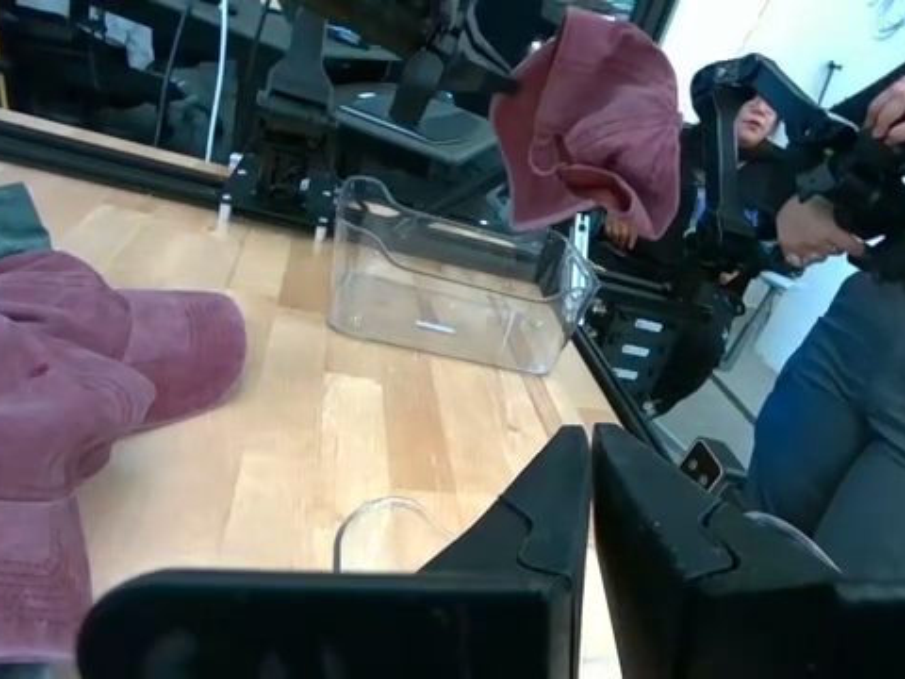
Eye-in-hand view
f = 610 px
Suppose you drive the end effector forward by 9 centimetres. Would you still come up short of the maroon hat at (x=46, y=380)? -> Yes.
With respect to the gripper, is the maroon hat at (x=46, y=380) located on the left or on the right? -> Left.
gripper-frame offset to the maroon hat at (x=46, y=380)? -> Left 25.0 centimetres, down 6.5 centimetres, forward 18.3 centimetres.
